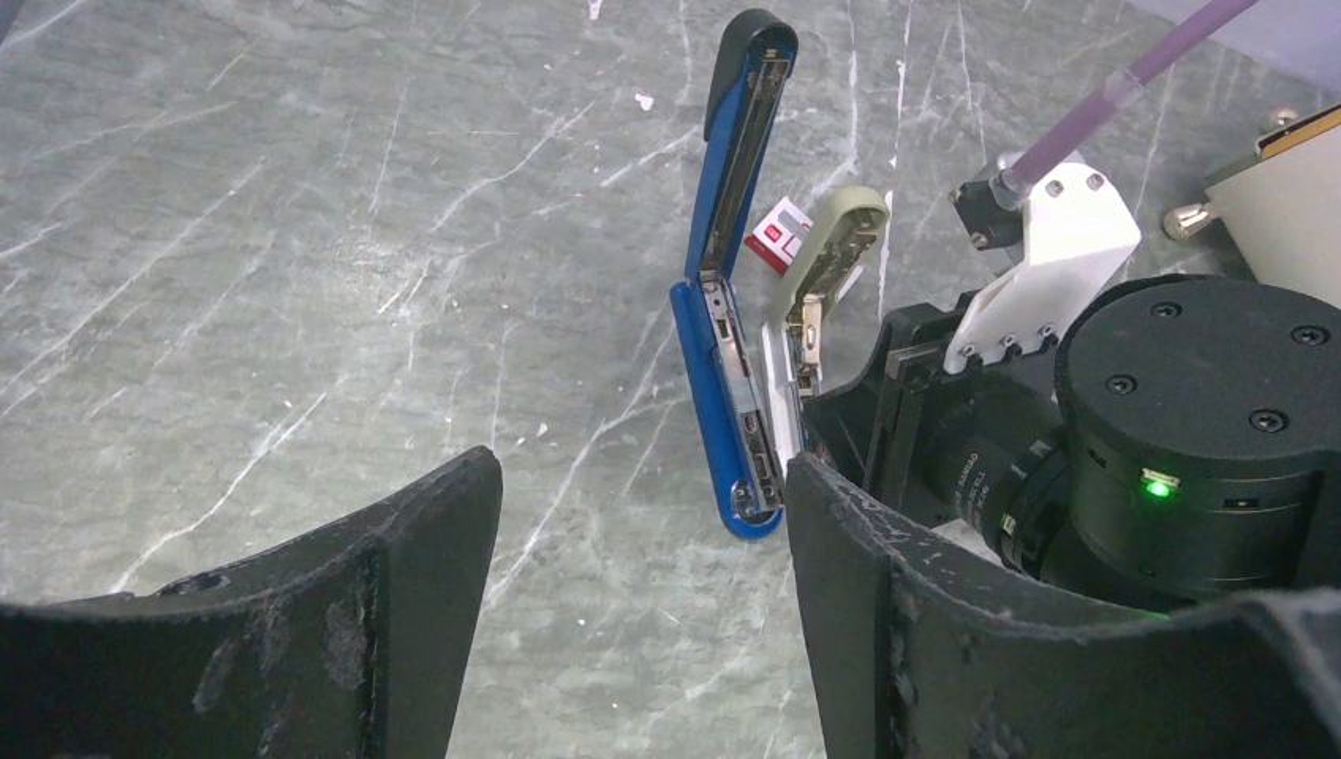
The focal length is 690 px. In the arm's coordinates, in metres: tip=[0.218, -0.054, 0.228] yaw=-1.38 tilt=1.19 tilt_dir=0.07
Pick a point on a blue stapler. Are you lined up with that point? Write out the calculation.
Blue stapler: pixel (756, 54)
Where the gripper would land, going straight down: (535, 531)
Gap right in the image ≈ 0.064 m
Gap up in the image ≈ 0.187 m
Image right, in the arm's axes = (cos(yaw), sin(yaw)) = (cos(-1.38), sin(-1.38)) = (0.190, -0.982)
Image up, in the arm's axes = (-sin(yaw), cos(yaw)) = (0.982, 0.190)
Move = gap right · image right + gap up · image up = 0.064 · (0.190, -0.982) + 0.187 · (0.982, 0.190) = (0.196, -0.027) m
Goal = tip + move = (0.218, -0.054) + (0.196, -0.027) = (0.414, -0.081) m
Length of the move = √(0.196² + (-0.027)²) = 0.198 m
Lined up (within 0.02 m)? 0.198 ≥ 0.02, so no
